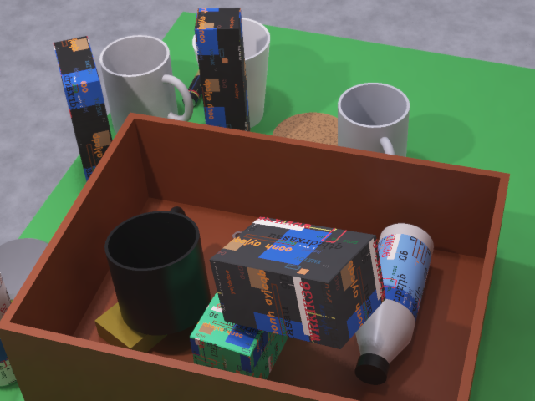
**Range to the mug @ column 142, row 87, in cm? Reply in plain English.**
Depth: 113.5 cm.

**At what distance from the camera does point column 338, row 27 appear, in cm? Reply in plain English.**
293.9 cm or so.

**Does the box @ column 84, row 100 appear closer to the camera than point column 449, row 21 in this picture? Return a boolean.**
true

**What depth would a depth sensor at the camera report for point column 47, row 225, in cm? Reply in plain English.**
Looks like 109.9 cm.

**Range to point column 507, row 224, in cm? Reply in plain English.**
I'd say 106.7 cm.

**How far from the camera would you say point column 363, row 312 is, in cm? Reply in plain English.**
Somewhere near 82.7 cm.

**Camera-to-point column 162, row 378 range, in cm? Reply in plain English.**
Point column 162, row 378 sits about 82.0 cm away.

**In this image, is point column 206, row 22 over 200 cm away from the camera? Return a boolean.**
false

